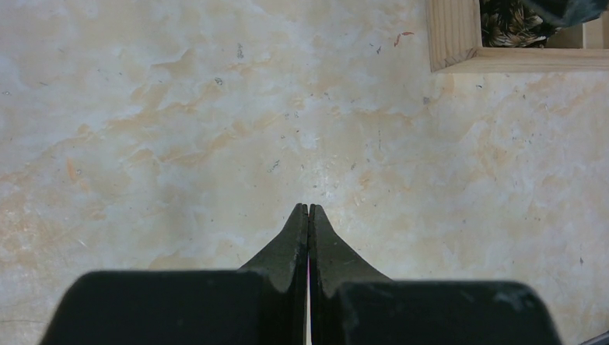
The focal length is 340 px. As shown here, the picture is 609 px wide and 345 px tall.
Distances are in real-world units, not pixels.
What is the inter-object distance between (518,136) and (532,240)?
101mm

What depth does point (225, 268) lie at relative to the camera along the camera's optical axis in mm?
231

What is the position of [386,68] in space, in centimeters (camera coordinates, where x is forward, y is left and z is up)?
(26.5, -6.5, 8.2)

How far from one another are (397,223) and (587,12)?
0.575 feet

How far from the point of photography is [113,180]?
209 mm

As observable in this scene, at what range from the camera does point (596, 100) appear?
1.116 ft

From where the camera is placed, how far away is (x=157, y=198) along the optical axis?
0.712 ft

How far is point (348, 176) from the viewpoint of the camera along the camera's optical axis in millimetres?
257

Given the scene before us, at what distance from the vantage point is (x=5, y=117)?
0.629 feet

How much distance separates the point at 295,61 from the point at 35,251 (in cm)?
20.2

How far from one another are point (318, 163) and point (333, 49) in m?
0.087

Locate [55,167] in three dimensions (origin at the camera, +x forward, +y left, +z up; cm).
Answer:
(20.0, 14.8, 0.3)

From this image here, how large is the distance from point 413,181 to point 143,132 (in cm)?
20.4

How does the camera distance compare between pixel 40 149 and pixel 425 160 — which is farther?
pixel 425 160

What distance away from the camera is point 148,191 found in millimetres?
216

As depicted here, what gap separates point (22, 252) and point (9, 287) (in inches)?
0.81

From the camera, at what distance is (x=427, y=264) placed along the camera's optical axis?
28.1cm

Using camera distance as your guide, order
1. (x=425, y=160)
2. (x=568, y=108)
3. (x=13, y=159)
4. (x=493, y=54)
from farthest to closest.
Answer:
(x=568, y=108) > (x=425, y=160) > (x=493, y=54) > (x=13, y=159)

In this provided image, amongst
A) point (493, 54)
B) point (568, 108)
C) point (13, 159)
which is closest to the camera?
point (13, 159)

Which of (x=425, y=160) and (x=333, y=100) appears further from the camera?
(x=425, y=160)

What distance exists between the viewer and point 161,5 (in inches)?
8.45

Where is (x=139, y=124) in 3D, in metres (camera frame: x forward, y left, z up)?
(0.213, 0.104, 0.031)

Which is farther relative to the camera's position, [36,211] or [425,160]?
[425,160]
